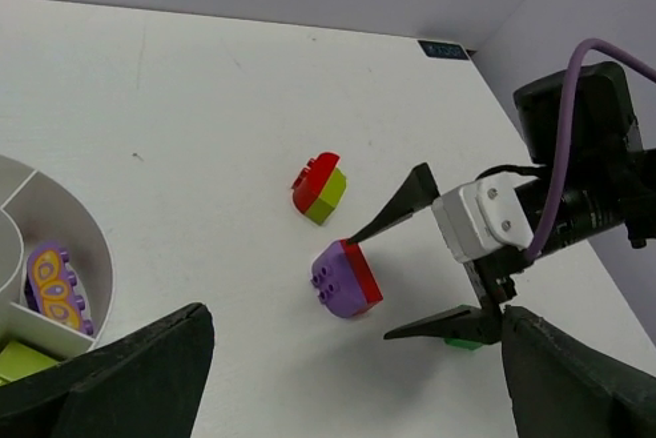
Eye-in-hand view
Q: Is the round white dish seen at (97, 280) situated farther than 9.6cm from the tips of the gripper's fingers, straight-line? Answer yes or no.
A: Yes
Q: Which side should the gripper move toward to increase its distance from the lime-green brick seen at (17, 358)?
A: Right
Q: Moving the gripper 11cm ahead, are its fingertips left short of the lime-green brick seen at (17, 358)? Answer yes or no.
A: No
